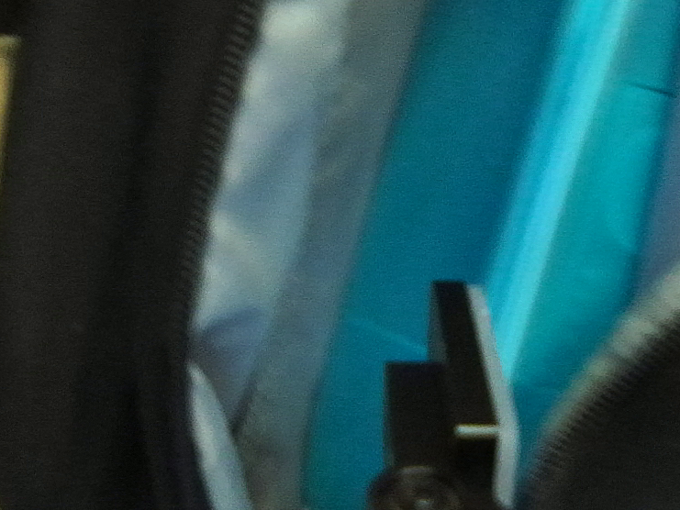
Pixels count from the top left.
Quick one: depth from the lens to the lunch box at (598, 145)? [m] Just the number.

0.255

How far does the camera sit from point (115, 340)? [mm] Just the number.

252

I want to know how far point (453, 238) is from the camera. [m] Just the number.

0.279

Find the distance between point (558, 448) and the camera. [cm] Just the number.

24.4

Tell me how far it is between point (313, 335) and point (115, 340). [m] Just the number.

0.074

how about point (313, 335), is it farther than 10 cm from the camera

Yes

